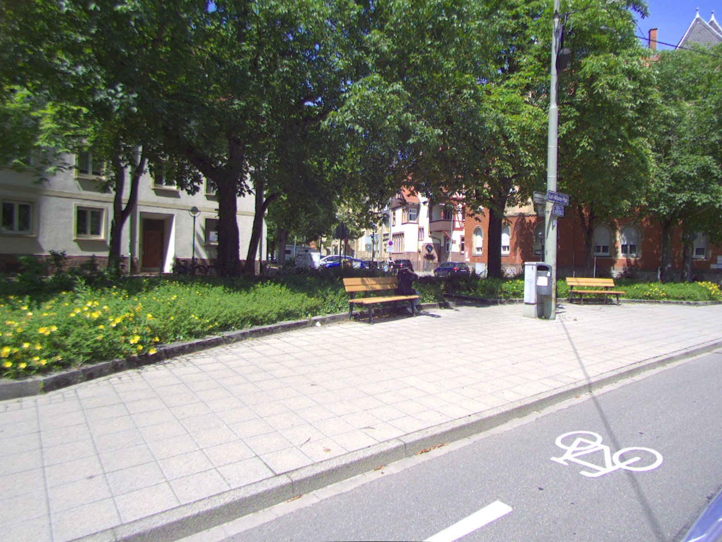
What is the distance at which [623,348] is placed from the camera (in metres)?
7.42

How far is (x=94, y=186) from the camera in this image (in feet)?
68.4

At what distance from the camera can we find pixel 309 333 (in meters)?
7.36

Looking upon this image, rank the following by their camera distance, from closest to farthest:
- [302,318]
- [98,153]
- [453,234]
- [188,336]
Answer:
[188,336], [302,318], [98,153], [453,234]

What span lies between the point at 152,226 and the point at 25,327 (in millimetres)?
24092

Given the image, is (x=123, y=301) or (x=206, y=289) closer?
(x=123, y=301)

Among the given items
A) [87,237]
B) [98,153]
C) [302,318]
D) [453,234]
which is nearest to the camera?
[302,318]

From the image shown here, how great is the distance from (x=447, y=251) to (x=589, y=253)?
24737 millimetres

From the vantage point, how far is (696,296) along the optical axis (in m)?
16.2

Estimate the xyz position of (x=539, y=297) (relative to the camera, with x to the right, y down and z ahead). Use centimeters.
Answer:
(441, 63, 1086)

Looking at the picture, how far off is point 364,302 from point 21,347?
5.45m

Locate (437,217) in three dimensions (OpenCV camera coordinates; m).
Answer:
(9.92, -6.72, 57.81)

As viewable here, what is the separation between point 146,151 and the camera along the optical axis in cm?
983

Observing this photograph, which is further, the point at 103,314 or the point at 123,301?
the point at 123,301

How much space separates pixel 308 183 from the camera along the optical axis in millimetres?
15728

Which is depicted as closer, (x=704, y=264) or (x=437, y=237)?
(x=704, y=264)

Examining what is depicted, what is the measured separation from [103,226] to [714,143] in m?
29.3

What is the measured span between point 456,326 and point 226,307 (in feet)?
14.0

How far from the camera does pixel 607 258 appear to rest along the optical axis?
114 feet

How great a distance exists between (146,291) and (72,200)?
62.5ft

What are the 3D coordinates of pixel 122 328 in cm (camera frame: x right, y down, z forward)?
(-271, 63, 522)

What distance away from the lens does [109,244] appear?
21214 mm

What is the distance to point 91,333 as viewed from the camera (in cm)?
489
